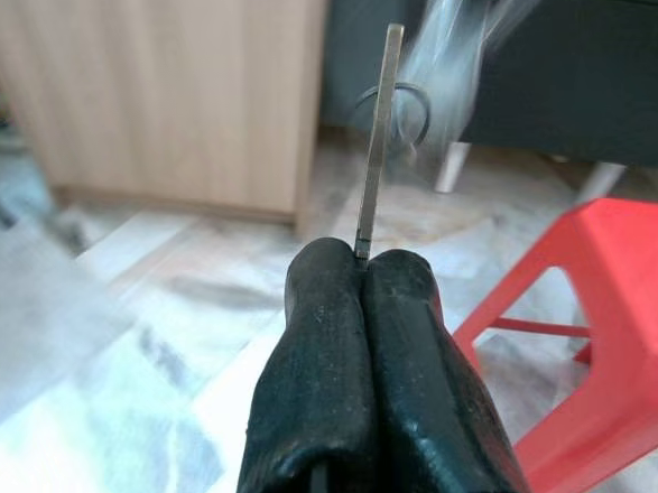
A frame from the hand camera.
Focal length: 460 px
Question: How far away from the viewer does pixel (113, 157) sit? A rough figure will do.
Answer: Depth: 90 centimetres.

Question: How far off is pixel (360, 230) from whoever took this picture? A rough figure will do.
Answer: 11 centimetres.

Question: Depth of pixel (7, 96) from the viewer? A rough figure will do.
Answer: Maybe 83 centimetres.

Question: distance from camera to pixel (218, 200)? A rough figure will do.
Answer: It's 96 centimetres away.

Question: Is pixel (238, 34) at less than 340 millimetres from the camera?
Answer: no

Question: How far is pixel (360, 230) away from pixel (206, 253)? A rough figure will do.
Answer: ~91 centimetres

